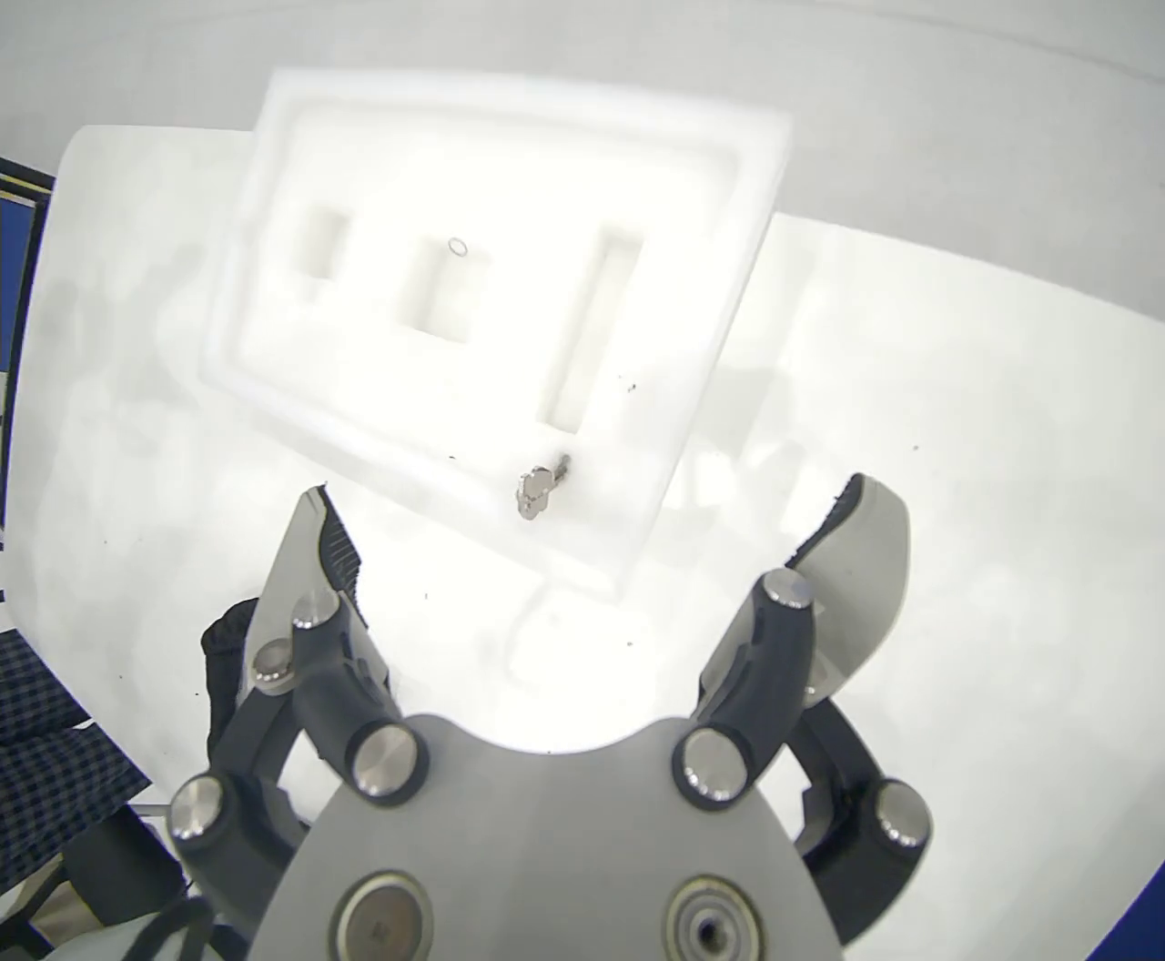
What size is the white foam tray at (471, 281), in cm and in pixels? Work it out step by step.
Physical size ≈ 24.6 cm
Opposite edges: (421, 511), (538, 80)
Size in the image = √((538 − 421)² + (511 − 80)²) = 447 px
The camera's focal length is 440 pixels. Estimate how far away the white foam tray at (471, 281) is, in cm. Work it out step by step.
Distance from the camera = focal length × physical size / size in the image = 440 × 24.6 / 447 = 24.2 cm
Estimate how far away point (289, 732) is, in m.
0.085
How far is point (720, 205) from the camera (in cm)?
18.1
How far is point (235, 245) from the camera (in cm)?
26.4
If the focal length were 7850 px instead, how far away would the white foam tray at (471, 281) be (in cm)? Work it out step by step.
Distance from the camera = focal length × physical size / size in the image = 7850 × 24.6 / 447 = 432.0 cm
